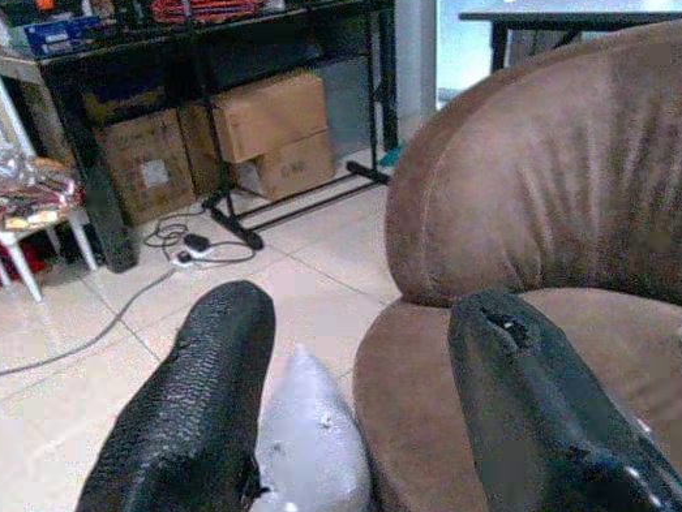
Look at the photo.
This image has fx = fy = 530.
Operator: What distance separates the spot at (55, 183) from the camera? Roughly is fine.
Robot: 157 cm
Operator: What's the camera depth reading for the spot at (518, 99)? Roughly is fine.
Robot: 79 cm
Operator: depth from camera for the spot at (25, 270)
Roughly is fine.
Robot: 158 cm
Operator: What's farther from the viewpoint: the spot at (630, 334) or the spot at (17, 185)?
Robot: the spot at (17, 185)
